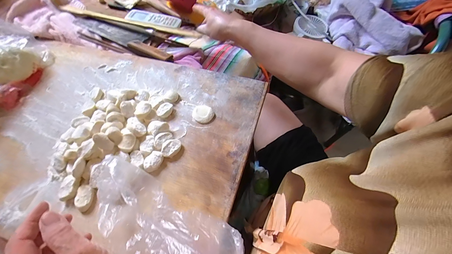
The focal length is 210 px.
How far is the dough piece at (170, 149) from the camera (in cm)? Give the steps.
Edge pixels: (161, 148), (181, 148)
Actual size ~ 3.3 cm
Size in the image = 181 - 161 = 20 px
Distance from the camera = focal length * actual size / size in the image = 210 * 3.3 / 20 = 34.6 cm
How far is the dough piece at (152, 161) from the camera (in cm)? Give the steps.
Edge pixels: (144, 170), (161, 154)
Actual size ~ 3.8 cm
Size in the image = sqrt((161 - 144)**2 + (170 - 154)**2) = 23 px
Distance from the camera = focal length * actual size / size in the image = 210 * 3.8 / 23 = 34.7 cm
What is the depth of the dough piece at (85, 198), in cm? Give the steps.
Edge pixels: (88, 184), (79, 211)
Actual size ~ 4.3 cm
Size in the image = sqrt((88 - 79)**2 + (211 - 184)**2) = 28 px
Distance from the camera = focal length * actual size / size in the image = 210 * 4.3 / 28 = 32.2 cm
